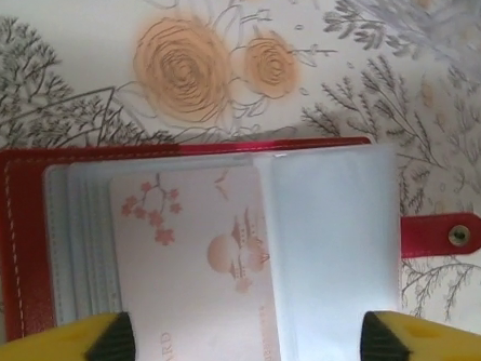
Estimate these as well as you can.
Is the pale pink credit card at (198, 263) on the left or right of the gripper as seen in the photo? Left
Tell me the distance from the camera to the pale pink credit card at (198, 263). 139mm
